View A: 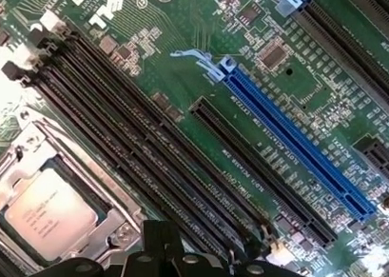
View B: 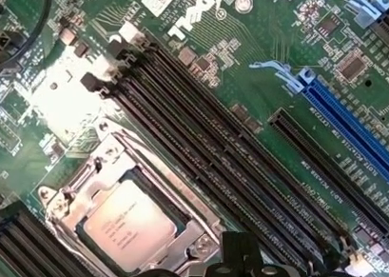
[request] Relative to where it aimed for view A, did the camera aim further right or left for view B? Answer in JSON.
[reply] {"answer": "left"}
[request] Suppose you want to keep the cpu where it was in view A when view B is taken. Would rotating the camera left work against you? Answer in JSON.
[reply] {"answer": "yes"}
